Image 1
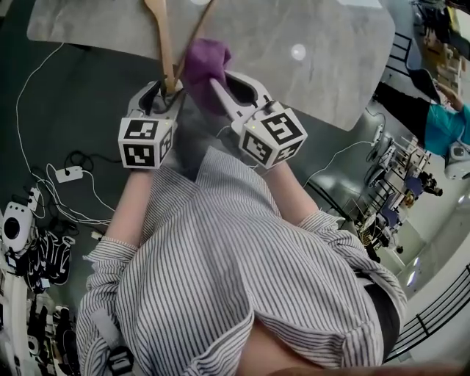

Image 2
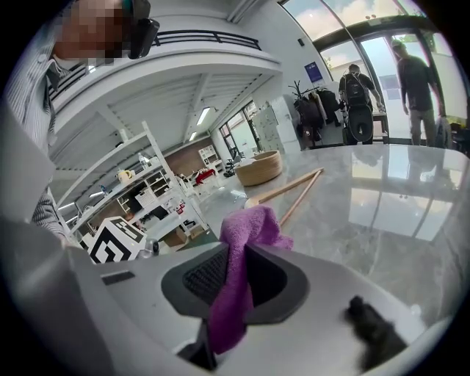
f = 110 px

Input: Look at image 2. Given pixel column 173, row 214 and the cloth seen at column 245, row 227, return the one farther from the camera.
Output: pixel column 173, row 214
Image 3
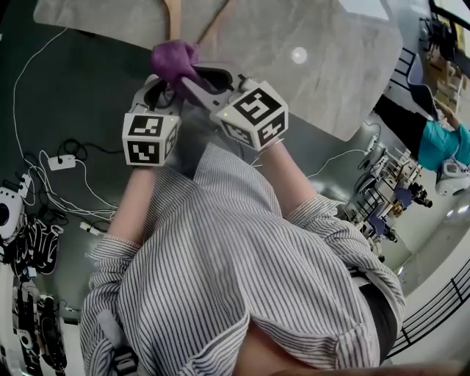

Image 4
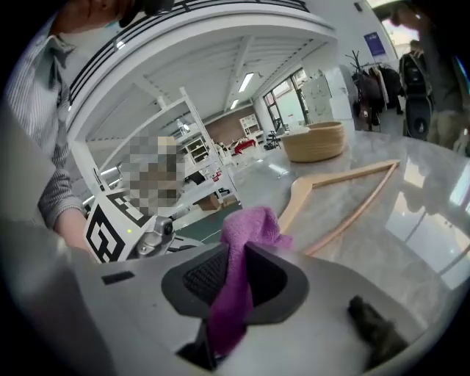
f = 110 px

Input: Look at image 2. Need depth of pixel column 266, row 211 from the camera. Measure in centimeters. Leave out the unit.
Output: 12.4
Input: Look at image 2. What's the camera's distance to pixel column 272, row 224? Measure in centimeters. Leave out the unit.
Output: 12.1
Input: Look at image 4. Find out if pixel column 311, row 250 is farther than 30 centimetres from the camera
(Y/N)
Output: N
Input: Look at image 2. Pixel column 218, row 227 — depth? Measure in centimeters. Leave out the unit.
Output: 30.2
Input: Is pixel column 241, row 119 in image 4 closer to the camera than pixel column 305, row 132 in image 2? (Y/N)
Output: N
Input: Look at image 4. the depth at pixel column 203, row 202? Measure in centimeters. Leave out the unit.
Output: 191.8
